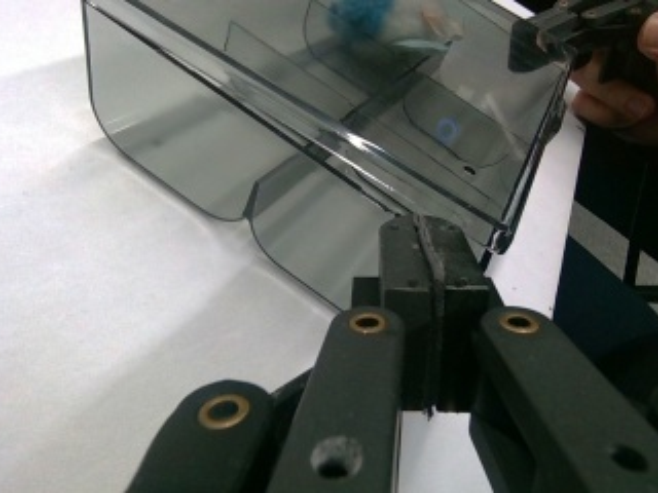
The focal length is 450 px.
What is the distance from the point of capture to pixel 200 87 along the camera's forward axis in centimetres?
11.6

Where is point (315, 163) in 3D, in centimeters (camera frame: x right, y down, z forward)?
(-0.3, -2.1, 11.6)

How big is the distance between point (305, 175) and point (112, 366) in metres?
0.07

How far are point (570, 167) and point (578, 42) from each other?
0.235 feet

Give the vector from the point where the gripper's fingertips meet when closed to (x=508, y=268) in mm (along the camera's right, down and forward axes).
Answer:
(56, 7, 72)

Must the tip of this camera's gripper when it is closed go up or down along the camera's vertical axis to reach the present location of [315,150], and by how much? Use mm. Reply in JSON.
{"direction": "up", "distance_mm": 26}

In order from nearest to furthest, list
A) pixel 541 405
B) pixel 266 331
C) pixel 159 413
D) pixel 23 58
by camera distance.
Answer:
1. pixel 541 405
2. pixel 159 413
3. pixel 266 331
4. pixel 23 58

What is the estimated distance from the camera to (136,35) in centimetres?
11.8

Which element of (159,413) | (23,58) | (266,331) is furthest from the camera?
(23,58)

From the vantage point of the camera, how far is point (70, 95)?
159 mm

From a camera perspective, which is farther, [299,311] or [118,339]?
[299,311]

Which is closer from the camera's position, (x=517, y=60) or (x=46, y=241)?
(x=46, y=241)

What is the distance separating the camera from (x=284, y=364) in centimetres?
12.3

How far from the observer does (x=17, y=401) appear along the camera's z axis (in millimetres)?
99

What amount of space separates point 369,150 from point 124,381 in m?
0.08

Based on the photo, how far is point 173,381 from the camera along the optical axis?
0.11 m

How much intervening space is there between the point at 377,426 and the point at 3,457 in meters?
0.08

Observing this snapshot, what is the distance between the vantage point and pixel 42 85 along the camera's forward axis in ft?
0.52

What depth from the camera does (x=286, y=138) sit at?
0.11 metres

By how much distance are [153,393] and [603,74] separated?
31.8cm

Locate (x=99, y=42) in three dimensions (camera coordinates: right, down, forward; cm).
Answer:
(-6.0, -5.4, 12.4)

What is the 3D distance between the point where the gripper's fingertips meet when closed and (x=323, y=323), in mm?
39

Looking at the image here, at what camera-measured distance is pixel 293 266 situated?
5.53 inches

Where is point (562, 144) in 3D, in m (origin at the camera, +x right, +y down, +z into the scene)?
(0.154, -0.067, 0.281)

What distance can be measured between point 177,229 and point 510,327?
0.341 feet

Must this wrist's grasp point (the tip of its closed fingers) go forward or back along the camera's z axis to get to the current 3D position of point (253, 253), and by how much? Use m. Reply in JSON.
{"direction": "forward", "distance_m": 0.033}
